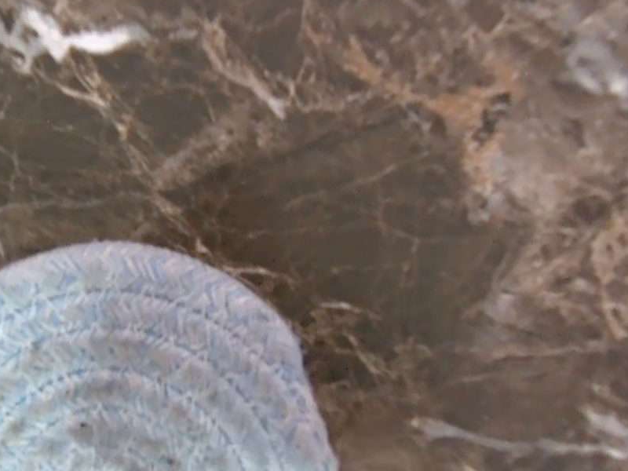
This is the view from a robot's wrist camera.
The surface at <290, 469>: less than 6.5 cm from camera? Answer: no
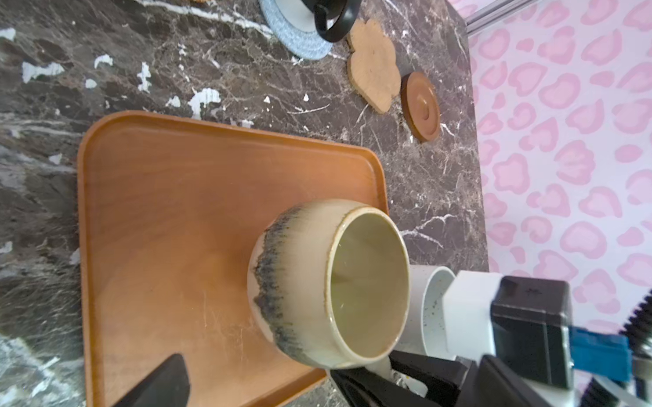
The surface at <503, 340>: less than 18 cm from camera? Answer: yes
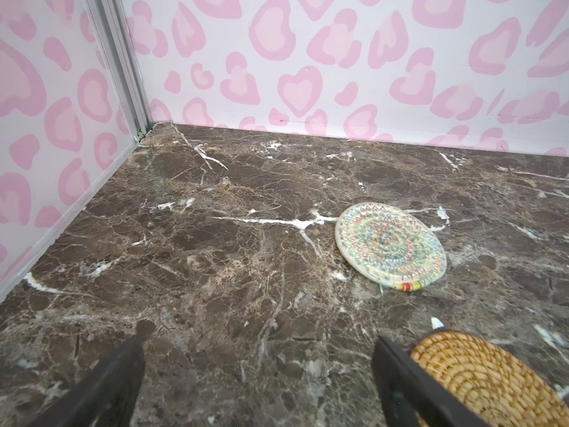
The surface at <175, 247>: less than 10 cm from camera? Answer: no
